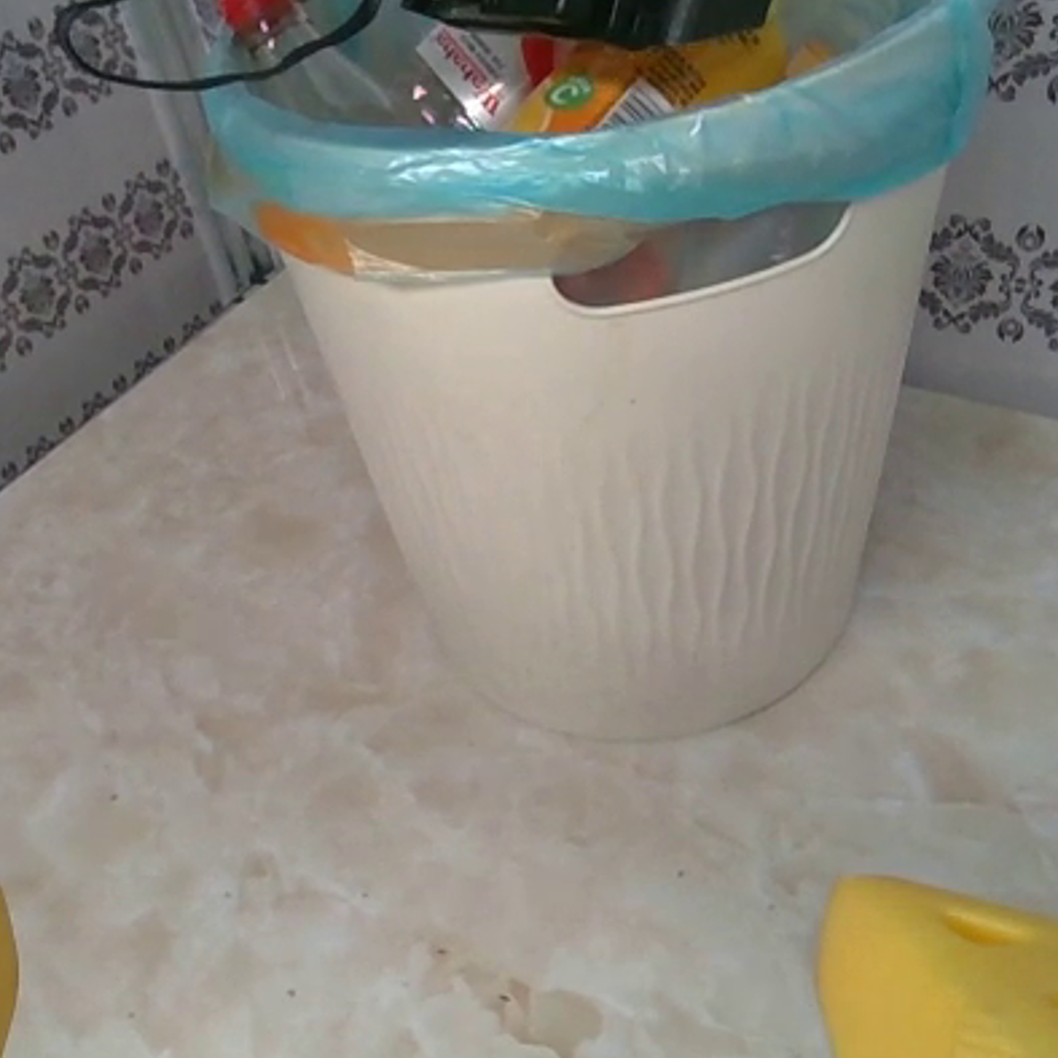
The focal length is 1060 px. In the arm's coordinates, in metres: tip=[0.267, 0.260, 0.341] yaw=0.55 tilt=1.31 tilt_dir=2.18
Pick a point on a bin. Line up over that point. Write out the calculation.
Bin: pixel (627, 468)
Where the gripper would land: below the image
Error right in the image ~ 0.043 m
Error up in the image ~ 0.240 m
Image right, in the arm's axes = (cos(yaw), sin(yaw)) = (cos(0.55), sin(0.55)) = (0.853, 0.523)
Image up, in the arm's axes = (-sin(yaw), cos(yaw)) = (-0.523, 0.853)
Move = error right * image right + error up * image up = 0.043 * (0.853, 0.523) + 0.240 * (-0.523, 0.853) = (-0.089, 0.227) m
Target = tip + move = (0.267, 0.260) + (-0.089, 0.227) = (0.178, 0.487) m
Distance to move = sqrt((-0.089)**2 + 0.227**2) = 0.244 m
Lined up to begin with (within 0.02 m)? 0.244 >= 0.02, so no
